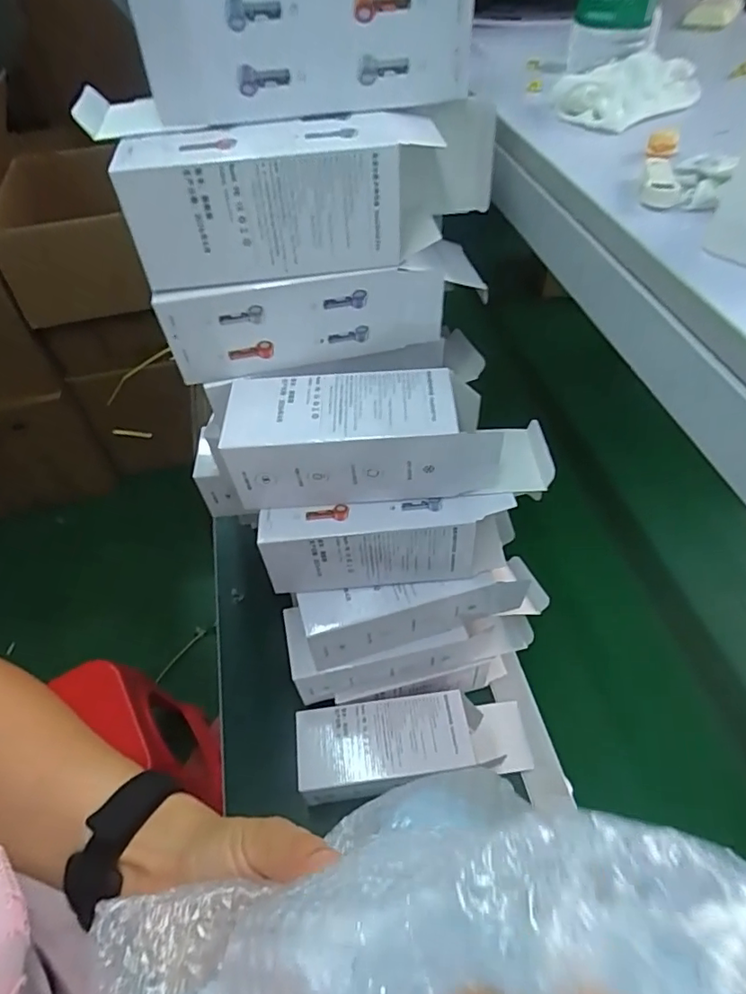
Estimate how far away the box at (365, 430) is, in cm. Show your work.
Edge pixels: (218, 449), (541, 428)
True size: about 24.4 cm
Size in pixels = sqrt((541 - 218)^2 + (449 - 428)^2) = 324 px
Focal length: about 550 px
Distance from the camera = focal length * true size / size in pixels = 550 * 24.4 / 324 = 41.4 cm
